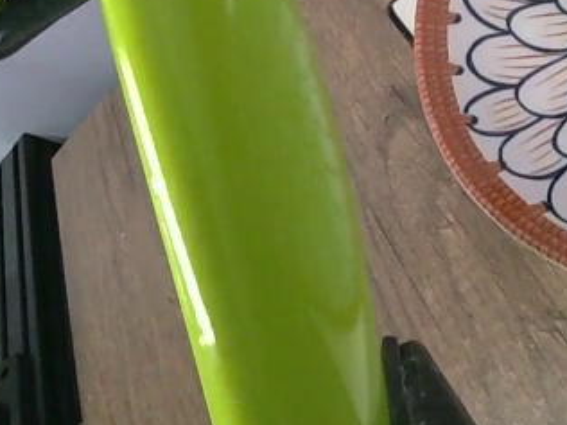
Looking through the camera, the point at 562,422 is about 9.4 in away.
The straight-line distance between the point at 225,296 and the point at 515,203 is 6.6 in.
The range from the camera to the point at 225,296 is 2.2 in.
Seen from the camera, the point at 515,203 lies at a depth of 8.1 in.
